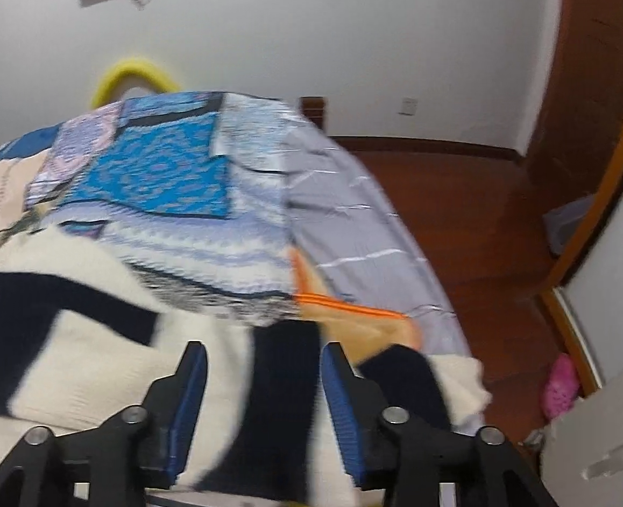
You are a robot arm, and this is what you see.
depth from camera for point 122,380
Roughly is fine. 21 cm
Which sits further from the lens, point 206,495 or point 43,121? Point 43,121
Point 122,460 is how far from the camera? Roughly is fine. 6 cm
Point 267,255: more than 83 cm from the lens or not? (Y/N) N
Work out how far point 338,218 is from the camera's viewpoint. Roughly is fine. 45 cm
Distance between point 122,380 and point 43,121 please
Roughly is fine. 165 cm
